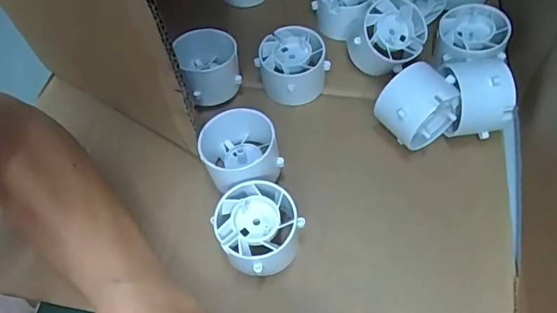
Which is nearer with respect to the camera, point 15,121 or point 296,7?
point 15,121

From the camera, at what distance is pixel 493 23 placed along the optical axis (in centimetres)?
31.5

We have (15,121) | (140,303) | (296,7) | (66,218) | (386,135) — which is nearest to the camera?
(140,303)

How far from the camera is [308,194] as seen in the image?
30.5 centimetres

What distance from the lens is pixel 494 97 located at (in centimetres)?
27.9

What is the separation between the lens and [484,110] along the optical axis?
28.3 cm

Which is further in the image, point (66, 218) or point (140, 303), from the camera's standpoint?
point (66, 218)

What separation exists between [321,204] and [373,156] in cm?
5.1

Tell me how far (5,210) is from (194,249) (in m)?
0.12

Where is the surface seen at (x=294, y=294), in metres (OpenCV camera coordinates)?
(0.010, 0.084, 0.272)

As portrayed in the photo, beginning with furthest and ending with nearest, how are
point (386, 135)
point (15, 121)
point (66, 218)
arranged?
point (386, 135), point (15, 121), point (66, 218)

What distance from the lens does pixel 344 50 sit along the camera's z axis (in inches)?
14.10

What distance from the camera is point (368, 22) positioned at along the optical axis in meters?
0.31

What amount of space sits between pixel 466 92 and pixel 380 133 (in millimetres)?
65

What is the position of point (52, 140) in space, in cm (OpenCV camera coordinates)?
(-14.1, -1.0, 27.8)

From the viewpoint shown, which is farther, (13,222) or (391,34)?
(391,34)

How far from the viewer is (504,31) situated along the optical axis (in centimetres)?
31.0

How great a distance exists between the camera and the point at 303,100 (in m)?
0.33

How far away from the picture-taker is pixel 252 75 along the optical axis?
1.145ft

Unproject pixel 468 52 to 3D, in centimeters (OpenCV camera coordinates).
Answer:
(13.1, -7.2, 30.7)

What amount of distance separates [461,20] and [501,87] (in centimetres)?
7.7

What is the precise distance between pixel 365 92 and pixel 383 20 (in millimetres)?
56

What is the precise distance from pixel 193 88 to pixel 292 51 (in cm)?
7.8
